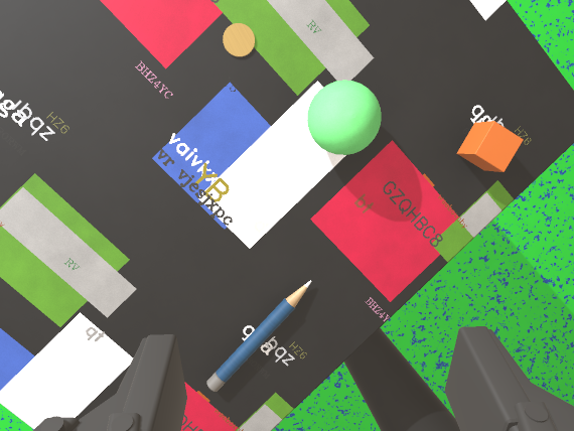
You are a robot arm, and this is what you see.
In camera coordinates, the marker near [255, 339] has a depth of 39.1 cm.
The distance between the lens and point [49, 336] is 38.0 cm.
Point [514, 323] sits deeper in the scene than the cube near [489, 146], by 83.0 cm.
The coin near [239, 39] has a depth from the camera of 36.2 cm.
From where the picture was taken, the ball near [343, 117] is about 32.7 cm away.
